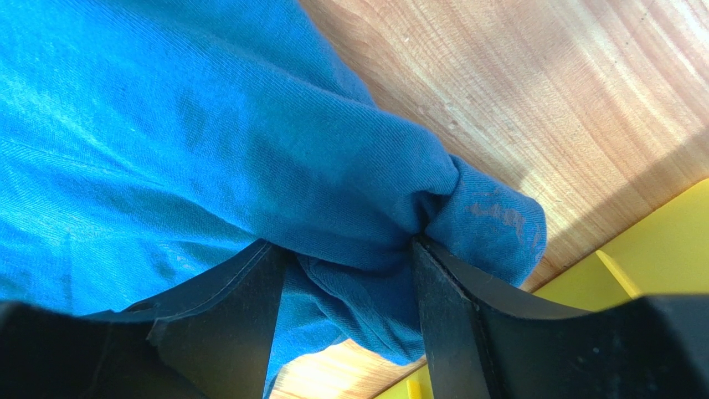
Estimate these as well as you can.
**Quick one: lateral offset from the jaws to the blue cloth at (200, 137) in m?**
Left: 0.048 metres.

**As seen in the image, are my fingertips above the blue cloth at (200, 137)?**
No.

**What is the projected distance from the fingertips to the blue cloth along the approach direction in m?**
About 0.007 metres.

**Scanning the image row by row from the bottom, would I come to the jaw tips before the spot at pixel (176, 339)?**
No.

